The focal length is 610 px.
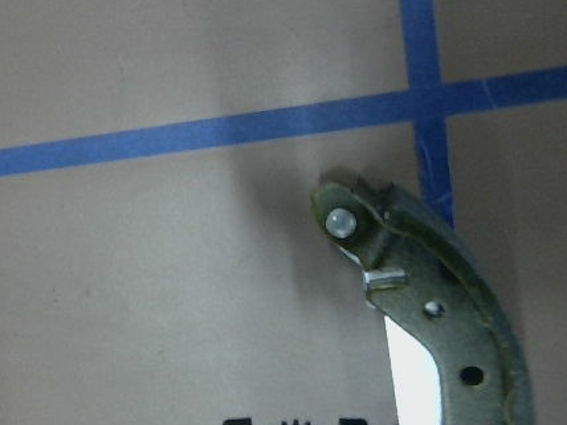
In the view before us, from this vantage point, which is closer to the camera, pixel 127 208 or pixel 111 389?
pixel 127 208

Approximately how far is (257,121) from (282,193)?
2.7cm

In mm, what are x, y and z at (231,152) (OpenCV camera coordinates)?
(-18, -21, 213)

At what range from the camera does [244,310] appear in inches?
8.95

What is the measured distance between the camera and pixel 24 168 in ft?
0.733

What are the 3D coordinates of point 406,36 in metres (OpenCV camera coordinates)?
(0.038, -0.055, 0.198)

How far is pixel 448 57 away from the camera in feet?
0.651

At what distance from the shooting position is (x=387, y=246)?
193 millimetres

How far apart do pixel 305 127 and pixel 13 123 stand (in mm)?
106

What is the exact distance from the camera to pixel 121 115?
0.214 metres

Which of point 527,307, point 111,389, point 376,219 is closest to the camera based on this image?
point 376,219

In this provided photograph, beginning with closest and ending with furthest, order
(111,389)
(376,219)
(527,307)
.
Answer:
(376,219), (527,307), (111,389)

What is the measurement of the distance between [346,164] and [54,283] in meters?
0.121

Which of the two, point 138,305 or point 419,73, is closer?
point 419,73

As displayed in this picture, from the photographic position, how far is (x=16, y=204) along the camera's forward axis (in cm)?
22.7

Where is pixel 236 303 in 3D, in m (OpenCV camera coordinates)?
(-0.018, 0.034, 0.227)

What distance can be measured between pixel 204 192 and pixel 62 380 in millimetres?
102

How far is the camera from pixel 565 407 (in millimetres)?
222

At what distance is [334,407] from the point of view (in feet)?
0.762

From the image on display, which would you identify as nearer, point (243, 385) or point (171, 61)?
point (171, 61)

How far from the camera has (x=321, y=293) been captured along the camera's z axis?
22.2 centimetres

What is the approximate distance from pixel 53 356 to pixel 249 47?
0.145m

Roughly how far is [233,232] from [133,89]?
61 millimetres
